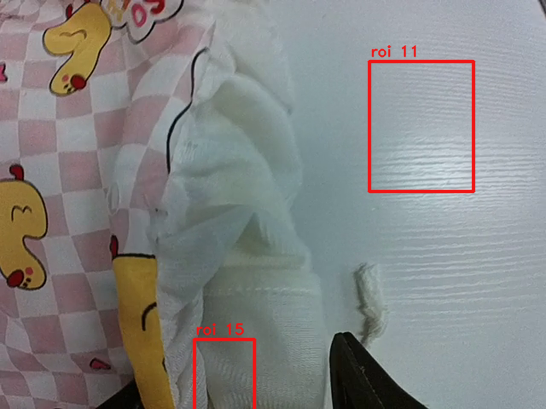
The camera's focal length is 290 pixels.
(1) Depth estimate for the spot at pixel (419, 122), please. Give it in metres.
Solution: 0.171 metres
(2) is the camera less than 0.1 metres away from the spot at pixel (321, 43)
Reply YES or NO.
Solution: NO
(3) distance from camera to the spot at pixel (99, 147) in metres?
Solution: 0.173 metres
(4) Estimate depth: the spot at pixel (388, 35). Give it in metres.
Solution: 0.178 metres
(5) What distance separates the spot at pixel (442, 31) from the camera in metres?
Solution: 0.167 metres
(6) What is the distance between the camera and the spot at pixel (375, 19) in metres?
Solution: 0.181 metres
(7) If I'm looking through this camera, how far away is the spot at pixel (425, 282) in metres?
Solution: 0.164 metres
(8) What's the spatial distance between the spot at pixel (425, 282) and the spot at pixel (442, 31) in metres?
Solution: 0.185 metres
